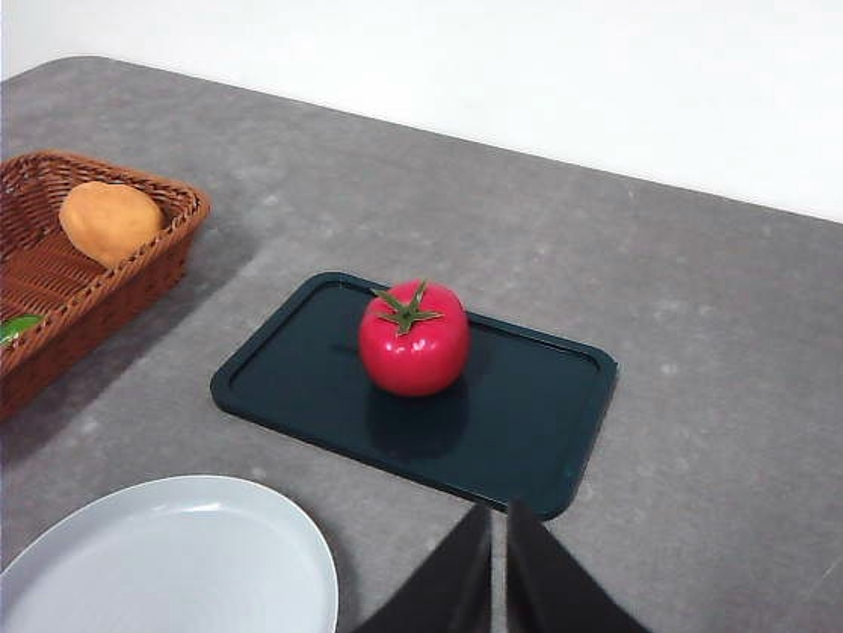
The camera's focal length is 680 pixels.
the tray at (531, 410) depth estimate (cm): 49.0
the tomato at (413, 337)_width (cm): 7.5
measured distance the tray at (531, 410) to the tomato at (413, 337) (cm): 10.2
